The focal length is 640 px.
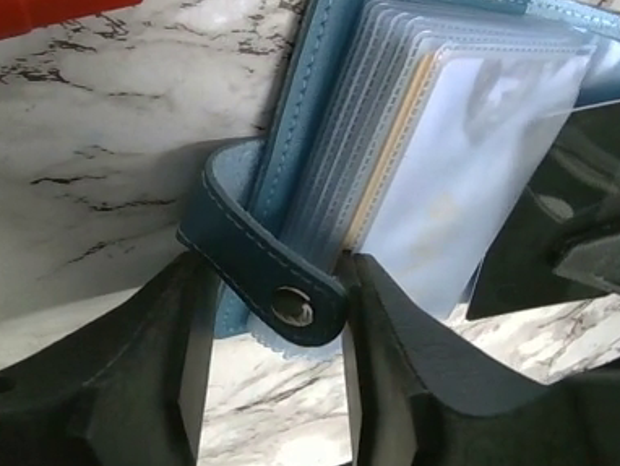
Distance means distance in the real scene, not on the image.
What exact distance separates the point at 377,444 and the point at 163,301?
43mm

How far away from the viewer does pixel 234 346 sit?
18.4 centimetres

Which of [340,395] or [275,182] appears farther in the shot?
[340,395]

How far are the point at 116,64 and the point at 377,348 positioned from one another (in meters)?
0.066

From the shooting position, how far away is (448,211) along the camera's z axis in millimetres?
159

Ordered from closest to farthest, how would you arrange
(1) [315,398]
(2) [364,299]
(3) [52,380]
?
(3) [52,380], (2) [364,299], (1) [315,398]

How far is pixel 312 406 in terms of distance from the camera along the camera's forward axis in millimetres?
233

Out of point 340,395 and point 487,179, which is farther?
point 340,395

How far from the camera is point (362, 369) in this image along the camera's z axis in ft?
0.399

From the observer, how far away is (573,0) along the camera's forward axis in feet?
0.503

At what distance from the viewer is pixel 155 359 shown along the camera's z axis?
0.328 ft

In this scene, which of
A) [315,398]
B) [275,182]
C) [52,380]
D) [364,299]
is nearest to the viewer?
[52,380]

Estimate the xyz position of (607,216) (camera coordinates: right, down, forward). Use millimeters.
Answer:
(91, -5, 194)

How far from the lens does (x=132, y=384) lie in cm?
8.8

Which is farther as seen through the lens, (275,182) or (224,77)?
(275,182)

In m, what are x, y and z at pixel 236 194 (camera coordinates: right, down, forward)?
(-0.016, -0.009, 0.142)

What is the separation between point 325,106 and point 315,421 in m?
0.145

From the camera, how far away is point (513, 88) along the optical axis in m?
0.139

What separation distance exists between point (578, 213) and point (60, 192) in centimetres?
14.5

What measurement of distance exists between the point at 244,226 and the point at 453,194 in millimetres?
54

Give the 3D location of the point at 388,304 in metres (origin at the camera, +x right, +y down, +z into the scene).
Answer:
(0.013, 0.012, 0.109)

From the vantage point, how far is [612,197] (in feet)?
0.615

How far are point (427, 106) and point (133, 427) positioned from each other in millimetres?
80
